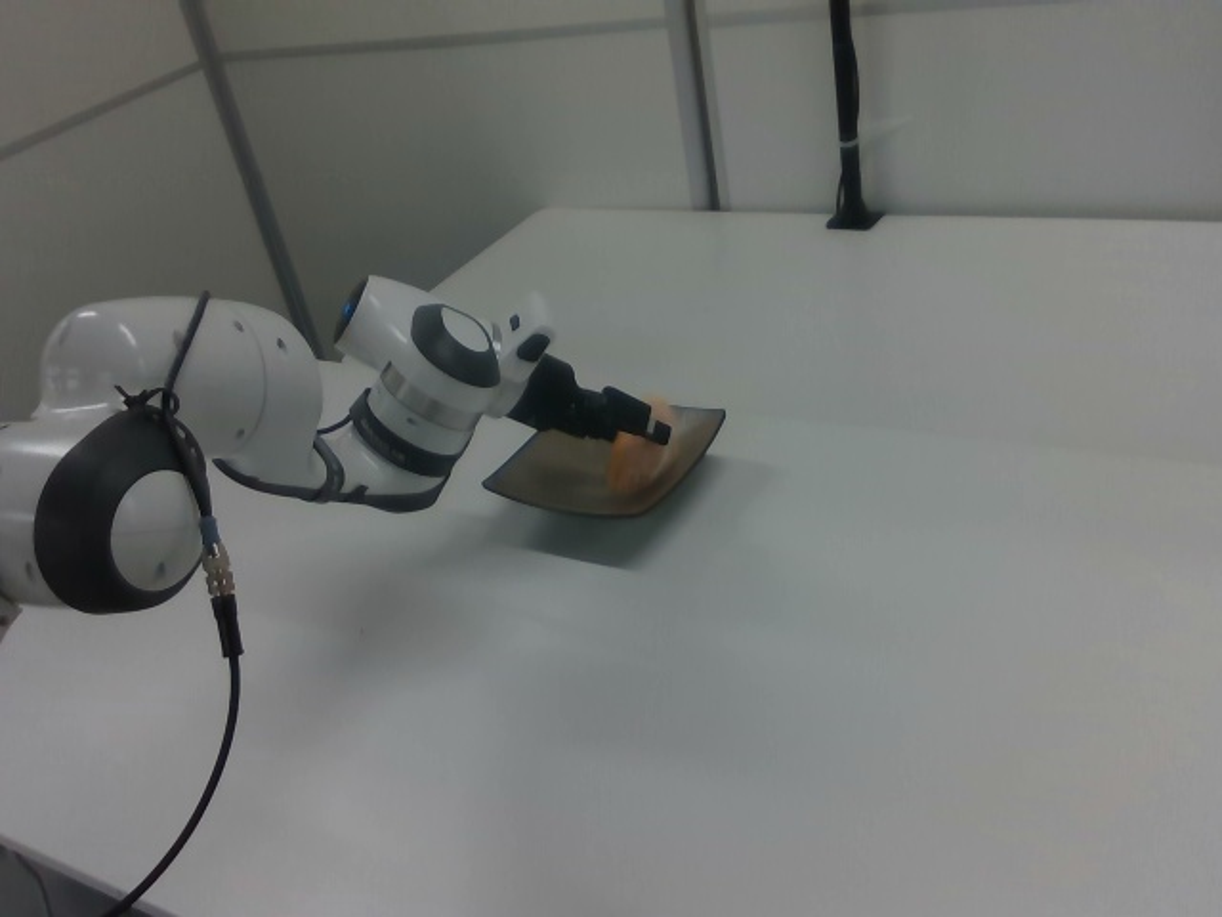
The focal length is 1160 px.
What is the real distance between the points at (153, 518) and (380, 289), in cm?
45.0
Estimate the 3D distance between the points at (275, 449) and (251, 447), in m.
0.028
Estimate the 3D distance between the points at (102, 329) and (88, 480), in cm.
12.4
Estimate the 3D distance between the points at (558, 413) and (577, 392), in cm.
2.9
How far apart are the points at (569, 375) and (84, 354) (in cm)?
53.1
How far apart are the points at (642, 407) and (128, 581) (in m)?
0.613
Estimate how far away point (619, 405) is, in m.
1.142
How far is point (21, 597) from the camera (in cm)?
65.8
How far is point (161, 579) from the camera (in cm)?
65.0
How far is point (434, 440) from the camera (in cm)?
100.2
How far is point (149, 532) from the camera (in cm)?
63.4
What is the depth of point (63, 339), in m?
0.709
